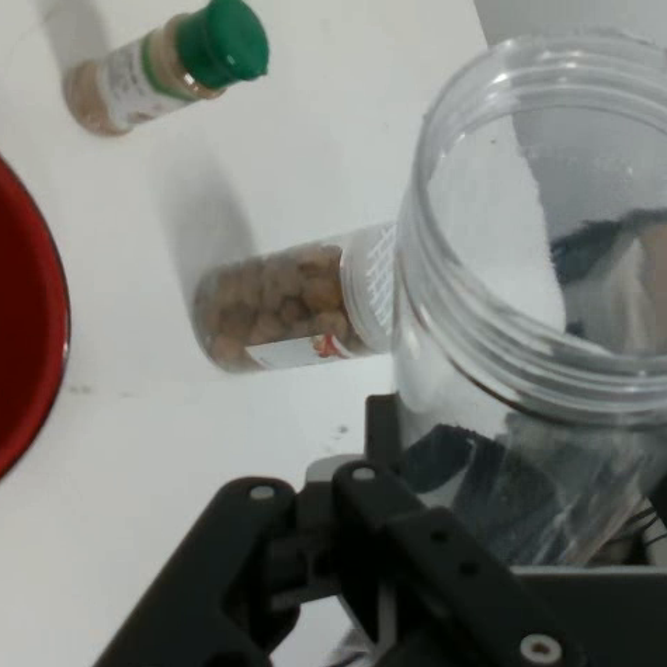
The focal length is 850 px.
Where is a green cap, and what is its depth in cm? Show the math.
Position in the image: (222, 41)
Edge pixels: (178, 54), (265, 31)
Size in the image = √((265 − 178)² + (54 − 31)²) = 90 px
True size ≈ 4.0 cm
Distance from the camera = focal length × true size ÷ size in the image = 850 × 4.0 ÷ 90 = 37.8 cm
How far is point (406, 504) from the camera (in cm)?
13.3
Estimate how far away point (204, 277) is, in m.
0.471
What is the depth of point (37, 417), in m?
0.311
